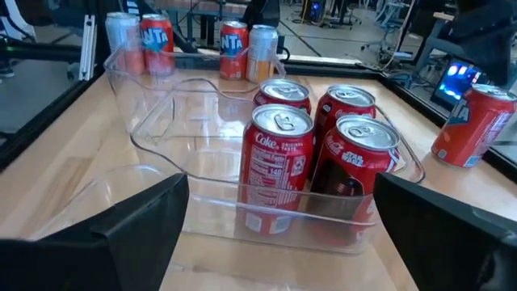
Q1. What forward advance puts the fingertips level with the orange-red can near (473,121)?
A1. That'd be 0.282 metres.

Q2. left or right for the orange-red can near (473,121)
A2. Easy: right.

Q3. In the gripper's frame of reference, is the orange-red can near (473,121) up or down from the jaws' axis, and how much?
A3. Shift 0.044 metres down.

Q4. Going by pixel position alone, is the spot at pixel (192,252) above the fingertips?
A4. No.

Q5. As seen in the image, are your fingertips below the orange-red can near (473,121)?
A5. Yes.

